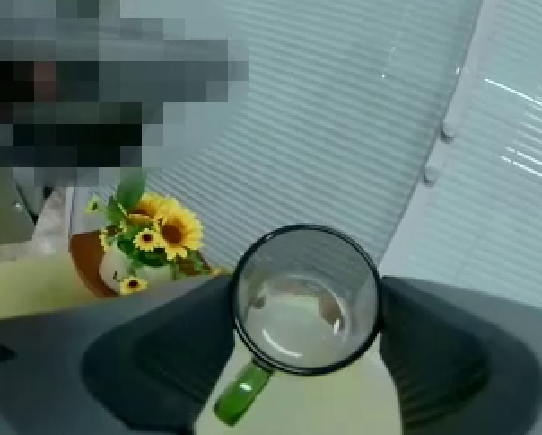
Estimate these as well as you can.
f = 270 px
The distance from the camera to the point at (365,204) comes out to 54.4 cm.
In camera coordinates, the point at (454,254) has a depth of 48.8 cm.
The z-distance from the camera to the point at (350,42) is 46.4 cm.
